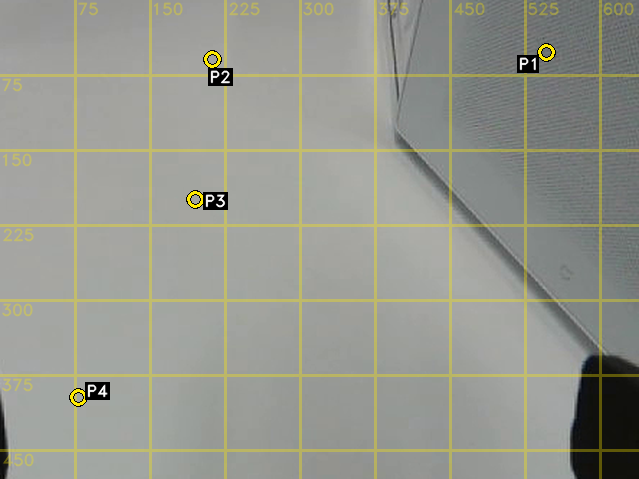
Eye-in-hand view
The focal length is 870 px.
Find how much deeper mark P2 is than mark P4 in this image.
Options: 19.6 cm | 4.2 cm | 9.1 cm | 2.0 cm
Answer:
19.6 cm
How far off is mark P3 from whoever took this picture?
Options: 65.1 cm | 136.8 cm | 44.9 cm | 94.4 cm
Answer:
44.9 cm
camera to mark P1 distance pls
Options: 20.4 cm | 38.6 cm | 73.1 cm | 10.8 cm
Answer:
38.6 cm
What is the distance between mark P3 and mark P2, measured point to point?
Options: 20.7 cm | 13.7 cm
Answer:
13.7 cm
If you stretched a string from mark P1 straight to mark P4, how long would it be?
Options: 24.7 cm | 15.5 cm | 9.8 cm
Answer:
24.7 cm
